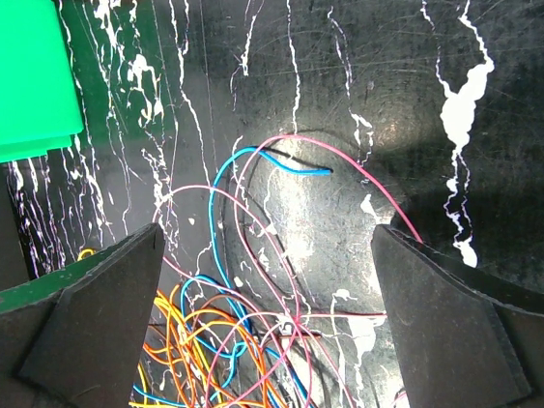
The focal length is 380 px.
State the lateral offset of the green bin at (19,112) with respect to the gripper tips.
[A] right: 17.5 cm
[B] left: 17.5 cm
B
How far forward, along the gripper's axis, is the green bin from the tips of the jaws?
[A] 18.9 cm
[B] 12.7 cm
B
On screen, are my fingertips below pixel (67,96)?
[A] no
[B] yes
B
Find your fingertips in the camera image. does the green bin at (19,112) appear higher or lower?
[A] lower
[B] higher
B
